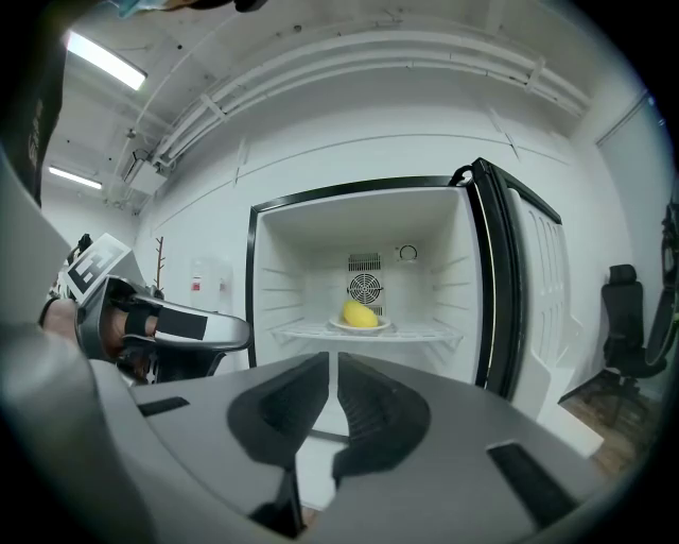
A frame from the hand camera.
is the fan grille @ column 364, row 287 nearer to camera compared to the shelf @ column 424, row 334
(Y/N) N
Need depth of the plate @ column 364, row 328 from the camera. Give it in cm. 26.4 centimetres
Could you estimate how far the spot at column 306, row 176 is from the camera in cm? 104.6 centimetres
What depth would a depth sensor at the camera report for the spot at column 290, row 126 in cm? 117.8 centimetres
